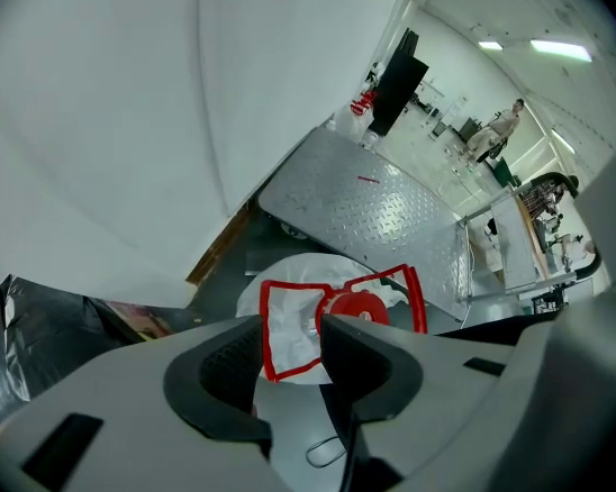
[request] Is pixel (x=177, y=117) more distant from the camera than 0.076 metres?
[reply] Yes.
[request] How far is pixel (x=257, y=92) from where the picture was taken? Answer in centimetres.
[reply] 29.1 centimetres.
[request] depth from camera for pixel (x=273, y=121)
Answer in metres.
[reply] 0.433 metres.
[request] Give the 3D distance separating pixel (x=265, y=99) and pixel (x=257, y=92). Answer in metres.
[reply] 0.045 metres.
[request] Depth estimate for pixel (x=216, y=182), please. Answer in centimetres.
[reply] 36.5 centimetres.
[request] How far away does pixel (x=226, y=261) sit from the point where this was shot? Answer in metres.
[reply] 0.590 metres.
